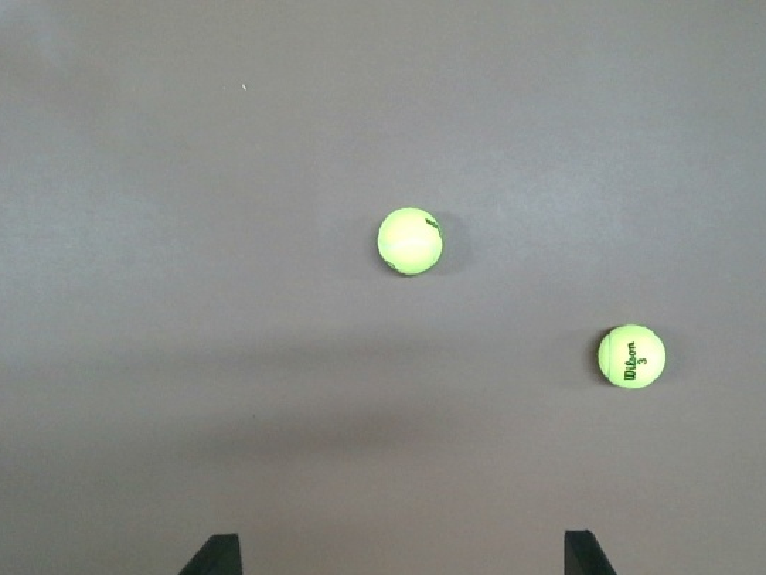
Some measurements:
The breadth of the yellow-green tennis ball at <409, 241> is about 2.6 inches.
